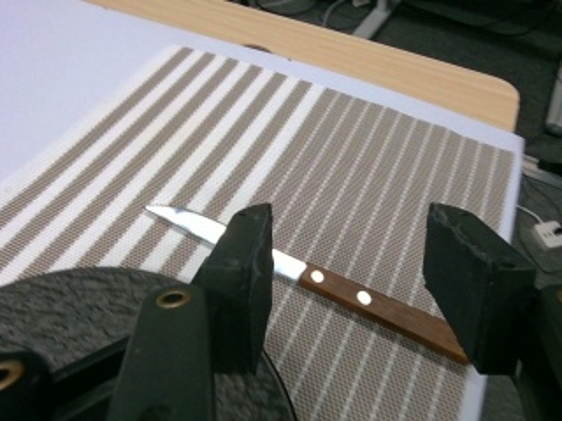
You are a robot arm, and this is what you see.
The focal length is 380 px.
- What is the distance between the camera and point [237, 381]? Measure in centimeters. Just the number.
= 17.0
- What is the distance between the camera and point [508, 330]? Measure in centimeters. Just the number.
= 6.8
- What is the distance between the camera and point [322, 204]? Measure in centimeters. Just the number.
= 24.5
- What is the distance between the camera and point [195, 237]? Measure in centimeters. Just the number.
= 23.6
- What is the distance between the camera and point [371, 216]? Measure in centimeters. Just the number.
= 23.8
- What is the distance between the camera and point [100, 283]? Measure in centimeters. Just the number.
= 19.9
